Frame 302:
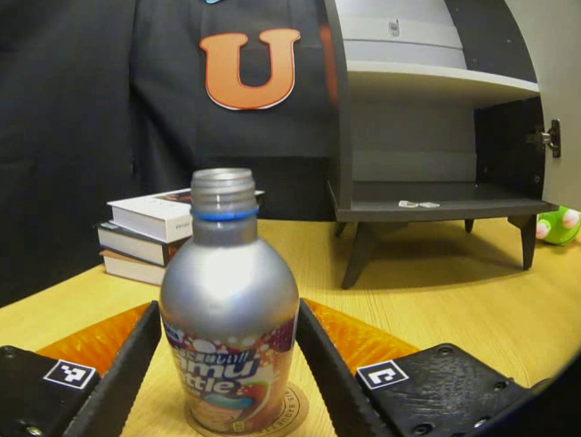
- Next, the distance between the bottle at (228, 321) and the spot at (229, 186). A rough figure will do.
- Close to 0.06 metres.
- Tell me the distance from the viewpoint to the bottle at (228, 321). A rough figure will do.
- The camera is 0.10 metres from the bottle at (228, 321).
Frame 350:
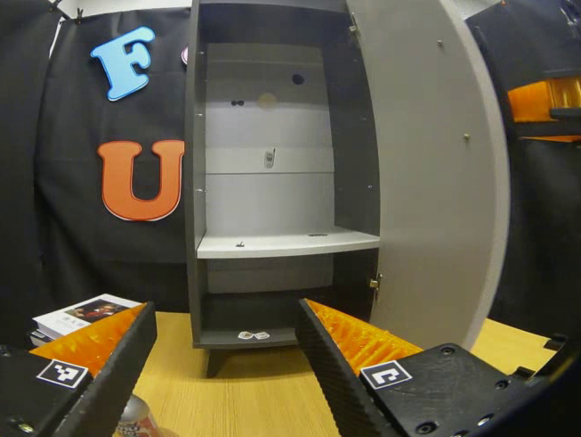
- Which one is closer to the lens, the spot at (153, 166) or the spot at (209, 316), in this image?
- The spot at (209, 316) is closest.
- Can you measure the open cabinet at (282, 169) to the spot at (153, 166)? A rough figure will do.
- About 0.40 metres, straight-line.
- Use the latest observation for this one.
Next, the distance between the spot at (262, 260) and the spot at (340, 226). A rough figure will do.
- Around 0.22 metres.
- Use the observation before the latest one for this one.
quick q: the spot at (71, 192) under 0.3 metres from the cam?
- no
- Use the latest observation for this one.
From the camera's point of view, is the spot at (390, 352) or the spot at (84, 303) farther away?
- That would be the spot at (84, 303).
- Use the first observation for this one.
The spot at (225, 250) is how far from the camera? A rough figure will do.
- It's 0.11 metres away.
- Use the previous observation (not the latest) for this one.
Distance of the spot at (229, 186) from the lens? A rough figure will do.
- 0.10 metres, roughly.
